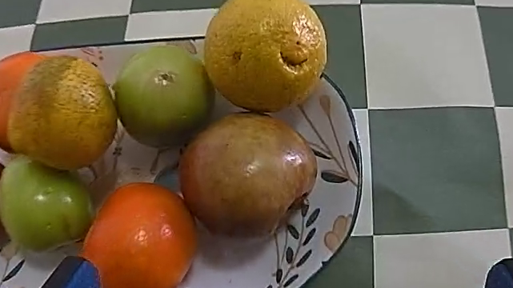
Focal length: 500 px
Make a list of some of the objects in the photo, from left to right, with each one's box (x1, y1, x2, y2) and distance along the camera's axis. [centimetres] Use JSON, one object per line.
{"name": "yellow citrus fruit", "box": [8, 55, 117, 170], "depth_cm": 20.7}
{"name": "green apple", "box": [114, 44, 214, 148], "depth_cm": 23.4}
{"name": "brown round fruit", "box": [179, 113, 317, 237], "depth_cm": 21.2}

